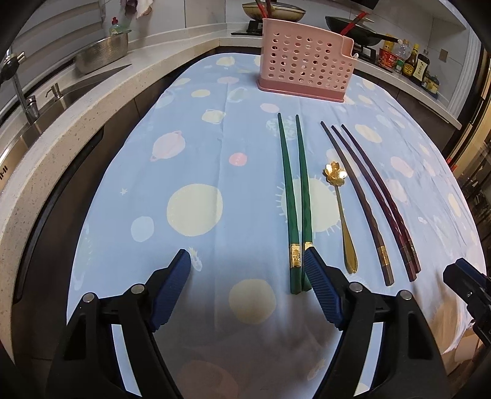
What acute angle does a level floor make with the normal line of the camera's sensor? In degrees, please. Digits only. 56
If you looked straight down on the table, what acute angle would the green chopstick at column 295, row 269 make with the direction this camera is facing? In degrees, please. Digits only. 3
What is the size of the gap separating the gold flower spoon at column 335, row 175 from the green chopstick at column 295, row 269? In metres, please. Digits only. 0.037
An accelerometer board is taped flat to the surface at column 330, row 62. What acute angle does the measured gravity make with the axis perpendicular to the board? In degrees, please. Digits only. 88
